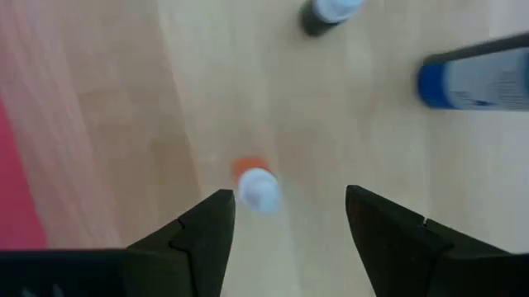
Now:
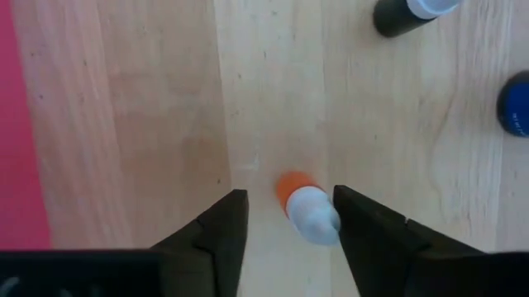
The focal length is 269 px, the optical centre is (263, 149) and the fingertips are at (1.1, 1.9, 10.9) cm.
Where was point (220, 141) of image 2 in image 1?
[182, 140]
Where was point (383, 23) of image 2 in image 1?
[307, 24]
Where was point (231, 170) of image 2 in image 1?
[194, 164]
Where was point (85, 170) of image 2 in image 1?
[67, 176]
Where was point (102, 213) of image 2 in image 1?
[87, 212]
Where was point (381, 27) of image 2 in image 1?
[307, 27]
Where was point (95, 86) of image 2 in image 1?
[66, 102]
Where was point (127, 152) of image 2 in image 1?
[101, 157]
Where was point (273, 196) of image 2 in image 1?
[231, 180]
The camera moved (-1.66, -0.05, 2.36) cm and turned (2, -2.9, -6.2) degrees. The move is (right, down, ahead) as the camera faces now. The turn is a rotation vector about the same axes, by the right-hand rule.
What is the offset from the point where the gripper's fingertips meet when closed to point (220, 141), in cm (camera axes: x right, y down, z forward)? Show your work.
Same point in image 1: (182, 140)
Lens distortion: small
Corrected for the turn = (182, 140) rotated by (-2, 2.9, 6.2) degrees = (198, 142)
Disparity in x = 198 - 220 = -22 px
Pixels from centre = 198 - 263 = -65 px
Depth = (focal length * move right - pixels from centre * move ahead) / disparity = (269 * (-1.66) - (-65) * 2.36) / (-22) = (-446.54 - (-153.4)) / (-22) = -293.14 / (-22) = 13.3 cm
Right of the camera = (x - centre x) * depth / focal length = (220 - 263) * 13.3 / 269 = -2.1 cm
Down from the camera = (y - centre y) * depth / focal length = (141 - 149) * 13.3 / 269 = -0.4 cm
From the fingertips = (right, down, depth) - fingertips = (-2.1, -0.4, 13.3) - (1.1, 1.9, 10.9) = (-3.2, -2.3, 2.4) cm
Between the fingers? no
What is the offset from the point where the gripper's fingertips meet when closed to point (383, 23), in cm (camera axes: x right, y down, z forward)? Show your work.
Same point in image 1: (307, 24)
Lens distortion: small
Corrected for the turn = (307, 24) rotated by (-2, 2.9, 6.2) degrees = (333, 40)
Disparity in x = 333 - 383 = -50 px
Pixels from centre = 333 - 263 = 70 px
Depth = (focal length * move right - pixels from centre * move ahead) / disparity = (269 * (-1.66) - 70 * 2.36) / (-50) = (-446.54 - 165.2) / (-50) = -611.74 / (-50) = 12.2 cm
Right of the camera = (x - centre x) * depth / focal length = (383 - 263) * 12.2 / 269 = 5.4 cm
Down from the camera = (y - centre y) * depth / focal length = (23 - 149) * 12.2 / 269 = -5.7 cm
From the fingertips = (right, down, depth) - fingertips = (5.4, -5.7, 12.2) - (1.1, 1.9, 10.9) = (4.3, -7.6, 1.3) cm
Between the fingers? no
